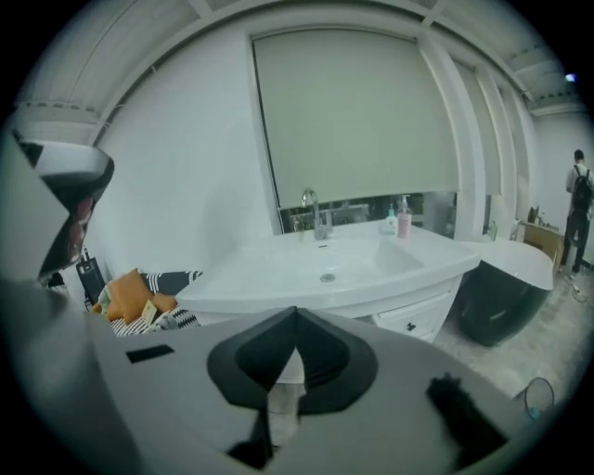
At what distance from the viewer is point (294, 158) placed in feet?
2.684

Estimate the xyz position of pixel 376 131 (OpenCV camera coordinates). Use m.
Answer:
(0.507, -0.705, 0.722)

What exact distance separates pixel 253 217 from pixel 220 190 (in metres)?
0.260

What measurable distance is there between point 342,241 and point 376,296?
1.300ft

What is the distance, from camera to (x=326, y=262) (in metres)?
0.634

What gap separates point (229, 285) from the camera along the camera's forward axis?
481mm

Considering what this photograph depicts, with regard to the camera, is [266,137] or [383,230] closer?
[383,230]

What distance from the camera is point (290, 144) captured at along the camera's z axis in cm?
79.2

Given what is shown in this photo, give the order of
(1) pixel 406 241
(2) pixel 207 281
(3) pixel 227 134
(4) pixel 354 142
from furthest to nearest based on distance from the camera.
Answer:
(4) pixel 354 142
(3) pixel 227 134
(1) pixel 406 241
(2) pixel 207 281

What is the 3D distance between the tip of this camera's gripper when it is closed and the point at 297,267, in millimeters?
536

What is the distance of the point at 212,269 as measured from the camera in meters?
0.545

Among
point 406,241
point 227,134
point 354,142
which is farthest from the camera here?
point 354,142

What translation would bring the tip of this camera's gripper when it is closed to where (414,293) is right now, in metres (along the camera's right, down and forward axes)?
(0.348, 0.113, 0.222)

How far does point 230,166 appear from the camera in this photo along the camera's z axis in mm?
686

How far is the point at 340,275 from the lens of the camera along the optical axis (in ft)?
1.907

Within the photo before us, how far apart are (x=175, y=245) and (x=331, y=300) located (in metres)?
1.157

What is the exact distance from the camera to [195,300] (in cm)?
33.2

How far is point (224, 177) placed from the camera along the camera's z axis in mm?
704

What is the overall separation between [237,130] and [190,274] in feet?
3.344

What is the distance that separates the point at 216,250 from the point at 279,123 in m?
0.932

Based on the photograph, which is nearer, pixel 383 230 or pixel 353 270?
pixel 353 270

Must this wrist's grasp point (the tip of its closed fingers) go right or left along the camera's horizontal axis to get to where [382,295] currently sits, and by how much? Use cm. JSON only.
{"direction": "right", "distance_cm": 20.2}

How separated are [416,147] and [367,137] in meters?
0.397

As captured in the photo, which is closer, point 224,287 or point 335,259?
point 224,287

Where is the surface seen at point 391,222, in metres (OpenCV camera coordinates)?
(0.432, -0.073, 0.588)

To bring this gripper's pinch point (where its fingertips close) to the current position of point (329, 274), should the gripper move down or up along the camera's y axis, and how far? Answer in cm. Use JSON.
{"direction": "down", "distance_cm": 10.7}

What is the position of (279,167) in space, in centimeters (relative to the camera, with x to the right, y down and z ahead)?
(-12.8, -45.4, 84.0)
